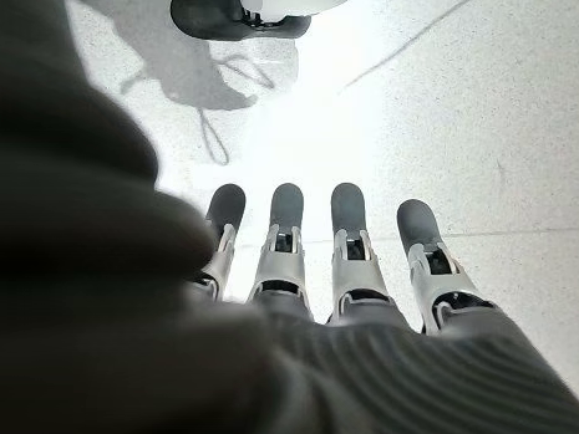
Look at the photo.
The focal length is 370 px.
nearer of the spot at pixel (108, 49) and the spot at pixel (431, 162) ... the spot at pixel (108, 49)
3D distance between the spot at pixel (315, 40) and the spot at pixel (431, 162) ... 9.5 in
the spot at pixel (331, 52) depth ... 19.5 in
